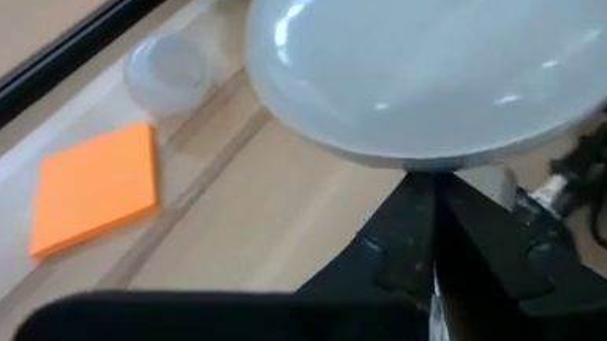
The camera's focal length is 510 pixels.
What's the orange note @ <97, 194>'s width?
7.6 centimetres
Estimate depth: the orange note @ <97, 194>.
31.0 centimetres
